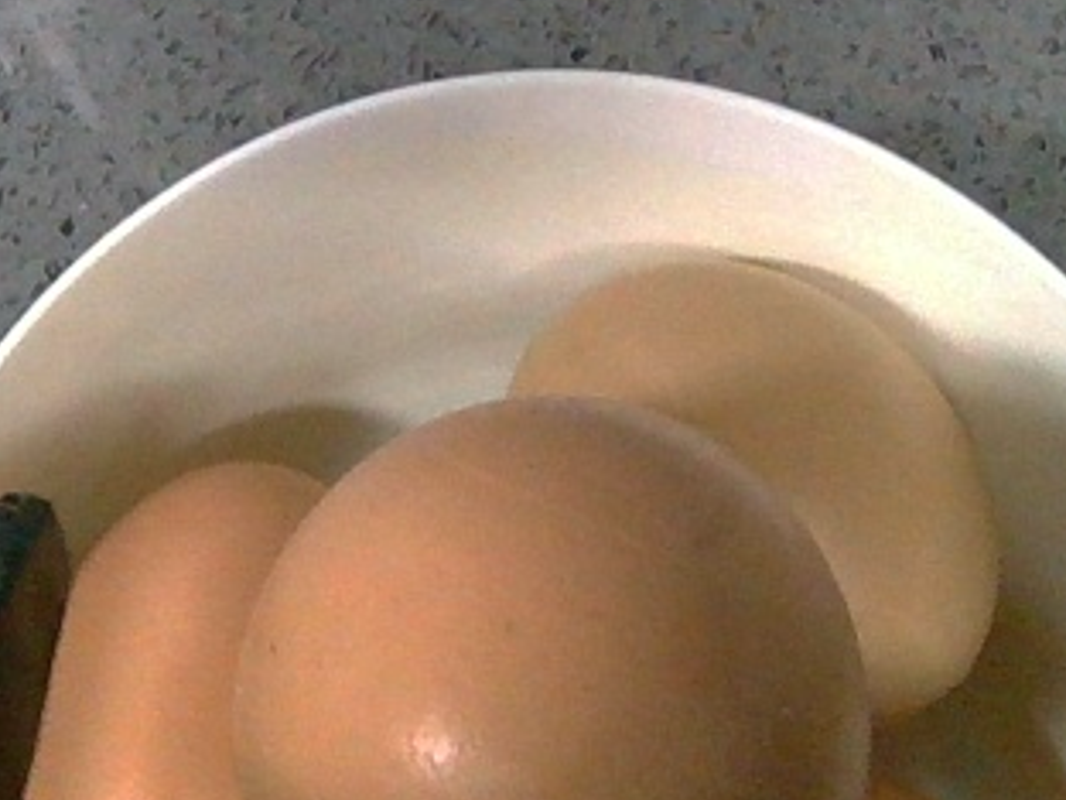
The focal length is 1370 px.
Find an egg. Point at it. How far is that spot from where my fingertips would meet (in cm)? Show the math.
Where the fingertips would meet: pixel (570, 541), depth ≈ 10.0 cm
Egg: pixel (555, 723), depth ≈ 7.6 cm
Forward = object depth − fingertip depth = 7.6 − 10.0 = -2.4 cm
Right of the fingertips ≈ -0.3 cm
Down from the fingertips ≈ 0.5 cm
Distance = √(forward² + right² + down²) = √((-2.4)² + (-0.3)² + 0.5²) = 2.5 cm
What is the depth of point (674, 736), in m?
0.08
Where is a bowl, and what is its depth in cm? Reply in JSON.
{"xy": [343, 285], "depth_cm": 14.2}
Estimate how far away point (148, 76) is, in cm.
19.6
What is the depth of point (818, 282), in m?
0.13
